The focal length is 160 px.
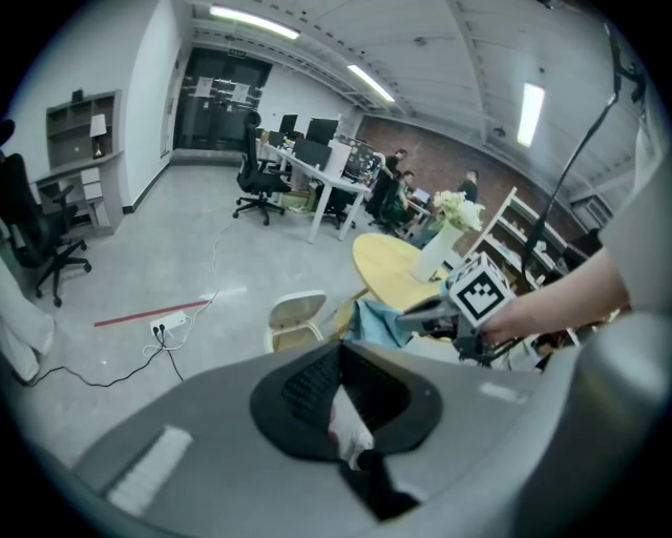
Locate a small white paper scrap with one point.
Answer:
(349,426)

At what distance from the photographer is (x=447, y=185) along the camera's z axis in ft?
9.581

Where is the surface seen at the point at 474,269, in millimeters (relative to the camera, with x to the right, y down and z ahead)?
(188, 14, 179)

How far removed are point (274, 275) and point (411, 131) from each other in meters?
4.689

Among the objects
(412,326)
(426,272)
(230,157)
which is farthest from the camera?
(230,157)

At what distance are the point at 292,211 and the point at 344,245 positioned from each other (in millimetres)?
955

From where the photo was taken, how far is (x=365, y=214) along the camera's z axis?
3.504 metres

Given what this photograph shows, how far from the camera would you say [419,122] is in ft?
9.690

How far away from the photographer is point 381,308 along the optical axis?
12.44 inches

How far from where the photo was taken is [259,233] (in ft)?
5.184

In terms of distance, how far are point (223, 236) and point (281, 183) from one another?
93.4 centimetres

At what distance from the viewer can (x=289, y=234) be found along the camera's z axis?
1.780 m

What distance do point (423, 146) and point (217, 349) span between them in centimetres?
493.5

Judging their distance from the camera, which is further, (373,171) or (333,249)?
(373,171)

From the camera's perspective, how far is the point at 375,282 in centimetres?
46.5

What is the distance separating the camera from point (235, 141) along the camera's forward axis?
2935 mm

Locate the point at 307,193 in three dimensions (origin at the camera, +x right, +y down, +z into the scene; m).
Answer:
(-0.482, -1.025, 2.332)

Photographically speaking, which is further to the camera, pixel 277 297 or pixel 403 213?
pixel 403 213
